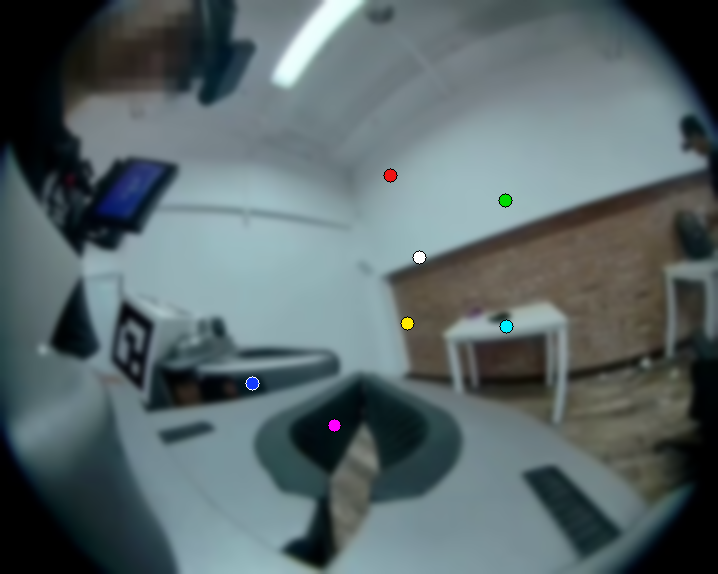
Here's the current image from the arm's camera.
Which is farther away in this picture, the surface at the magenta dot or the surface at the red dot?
surface at the red dot
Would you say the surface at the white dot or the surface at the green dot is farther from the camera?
surface at the white dot
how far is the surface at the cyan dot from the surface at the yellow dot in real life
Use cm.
132.2
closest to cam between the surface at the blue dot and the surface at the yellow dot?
surface at the blue dot
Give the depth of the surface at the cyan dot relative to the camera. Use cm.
88.7
